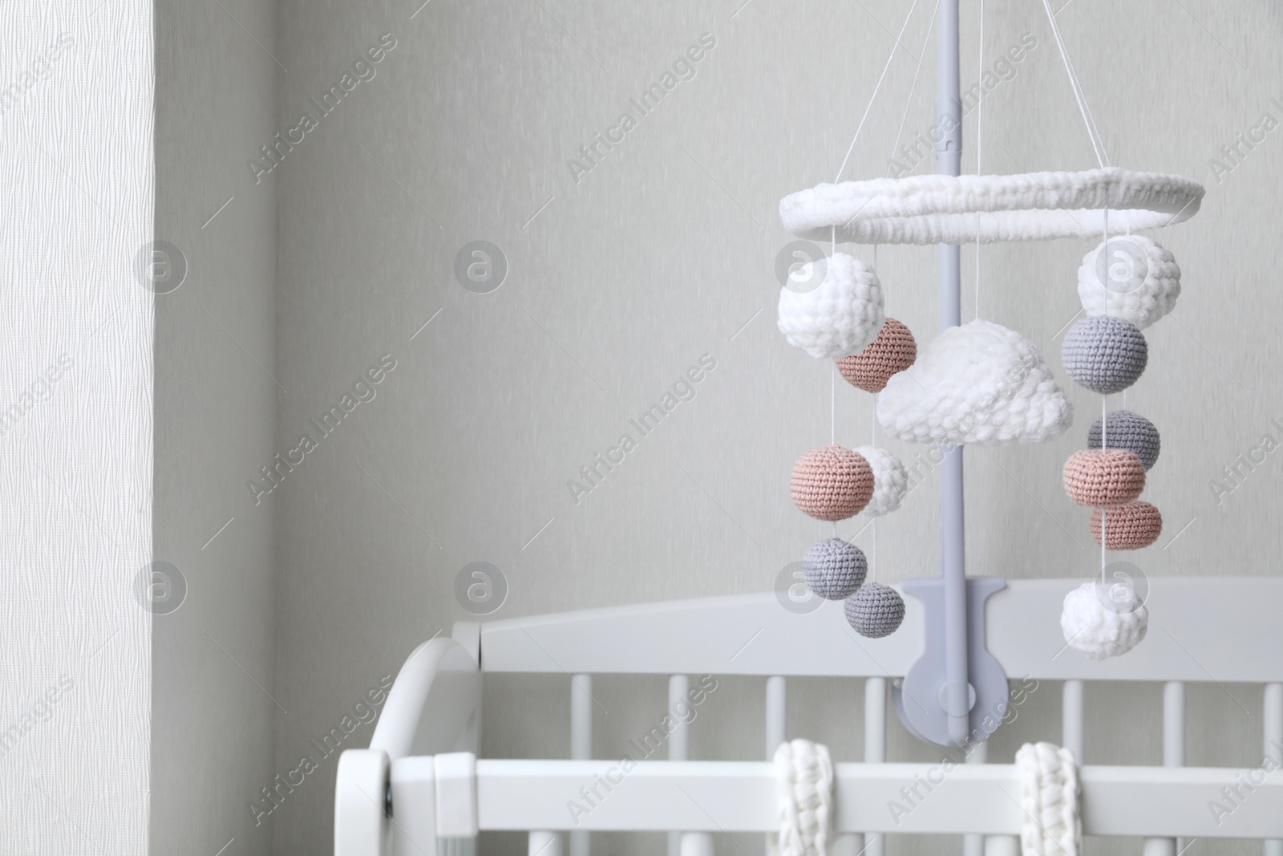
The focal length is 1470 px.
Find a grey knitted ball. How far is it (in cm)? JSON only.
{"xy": [1103, 353], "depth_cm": 80.1}
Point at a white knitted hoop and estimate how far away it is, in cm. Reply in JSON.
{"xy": [992, 205], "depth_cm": 79.7}
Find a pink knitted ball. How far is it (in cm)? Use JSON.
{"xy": [831, 483], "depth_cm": 83.2}
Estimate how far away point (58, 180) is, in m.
0.927
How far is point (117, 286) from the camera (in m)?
0.931
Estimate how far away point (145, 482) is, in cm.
93.9
